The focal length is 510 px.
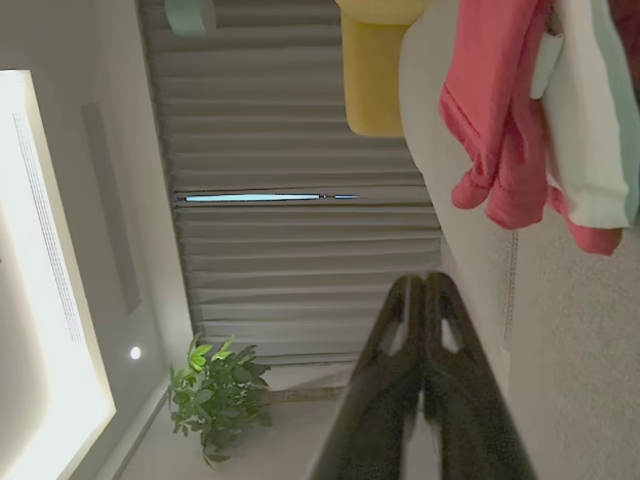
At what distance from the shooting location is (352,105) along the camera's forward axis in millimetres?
2859

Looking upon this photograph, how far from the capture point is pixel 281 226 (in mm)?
4055

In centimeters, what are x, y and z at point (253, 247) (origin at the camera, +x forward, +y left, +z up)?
(414.1, 50.0, -6.1)

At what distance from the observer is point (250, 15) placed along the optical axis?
11.722ft

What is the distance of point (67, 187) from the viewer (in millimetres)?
3387

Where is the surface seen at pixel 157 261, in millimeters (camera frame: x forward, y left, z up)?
(4185, 1220, -163)

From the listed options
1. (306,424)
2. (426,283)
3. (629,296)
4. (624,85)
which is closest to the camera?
(426,283)

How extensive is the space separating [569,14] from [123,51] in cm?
398.0

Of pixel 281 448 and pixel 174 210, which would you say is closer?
pixel 281 448

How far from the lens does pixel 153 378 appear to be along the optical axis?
14.385 feet

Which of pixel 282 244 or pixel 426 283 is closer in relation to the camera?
pixel 426 283

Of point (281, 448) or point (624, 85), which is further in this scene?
point (281, 448)

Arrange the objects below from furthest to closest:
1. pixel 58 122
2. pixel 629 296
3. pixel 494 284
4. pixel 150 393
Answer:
pixel 150 393 → pixel 58 122 → pixel 494 284 → pixel 629 296

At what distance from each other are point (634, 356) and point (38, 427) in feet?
11.517

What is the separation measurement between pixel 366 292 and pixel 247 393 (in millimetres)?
1188

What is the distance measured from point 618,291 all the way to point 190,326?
14.330ft

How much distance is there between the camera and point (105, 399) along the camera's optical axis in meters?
3.590

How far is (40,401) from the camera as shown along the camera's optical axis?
10.265ft

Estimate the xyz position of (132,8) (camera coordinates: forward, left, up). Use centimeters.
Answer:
(358.5, 119.9, 151.2)

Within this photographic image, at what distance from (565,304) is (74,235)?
359.8 centimetres

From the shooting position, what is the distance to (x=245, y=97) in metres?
3.756

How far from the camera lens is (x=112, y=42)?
3671mm

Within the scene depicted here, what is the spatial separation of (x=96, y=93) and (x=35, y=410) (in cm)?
200.2
